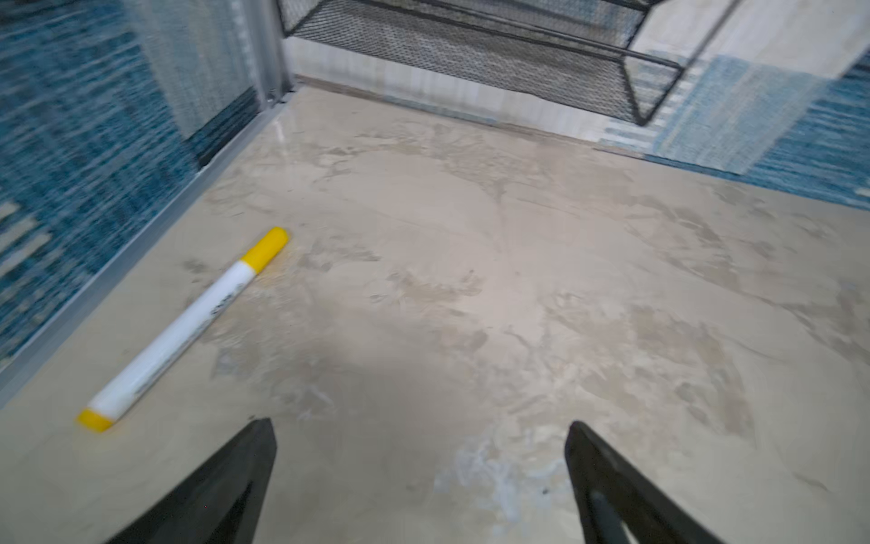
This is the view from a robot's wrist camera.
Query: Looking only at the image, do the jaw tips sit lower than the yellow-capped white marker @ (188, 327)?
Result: yes
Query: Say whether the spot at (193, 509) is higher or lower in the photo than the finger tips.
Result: lower
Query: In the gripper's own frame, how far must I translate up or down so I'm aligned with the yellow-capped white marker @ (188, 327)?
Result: down by 2.4 centimetres
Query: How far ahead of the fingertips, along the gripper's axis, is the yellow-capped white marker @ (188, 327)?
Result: 8.3 centimetres
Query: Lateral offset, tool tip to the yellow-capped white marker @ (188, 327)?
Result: left by 13.1 centimetres
